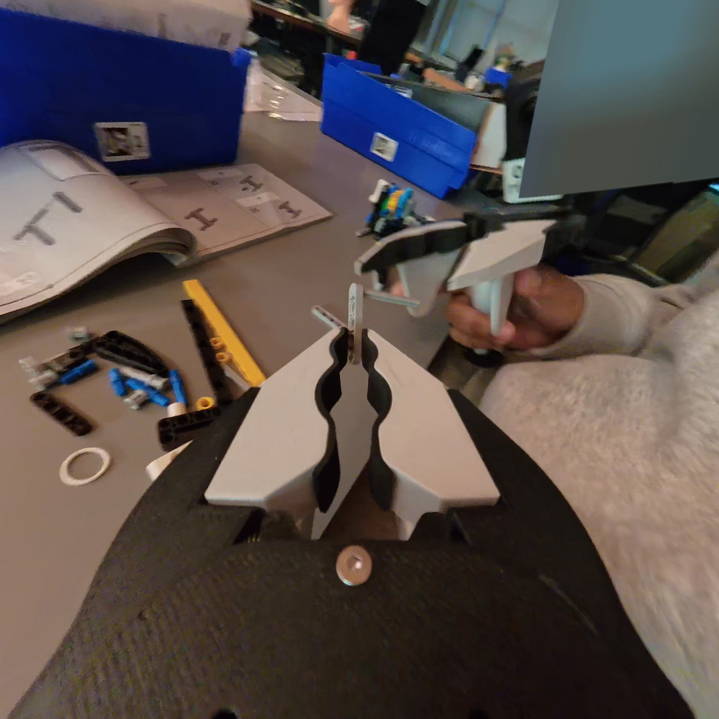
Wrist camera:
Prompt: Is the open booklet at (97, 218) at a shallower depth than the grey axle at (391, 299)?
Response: no

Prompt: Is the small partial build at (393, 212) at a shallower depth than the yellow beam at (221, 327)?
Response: no

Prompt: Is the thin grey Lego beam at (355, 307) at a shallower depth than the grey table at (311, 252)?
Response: yes

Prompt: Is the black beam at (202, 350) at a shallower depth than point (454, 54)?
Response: yes

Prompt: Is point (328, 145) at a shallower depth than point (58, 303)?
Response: no

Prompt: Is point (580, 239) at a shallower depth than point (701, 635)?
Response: no

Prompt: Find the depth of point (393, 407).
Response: 8.9cm.

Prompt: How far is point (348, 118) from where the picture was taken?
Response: I'd say 51.8cm.

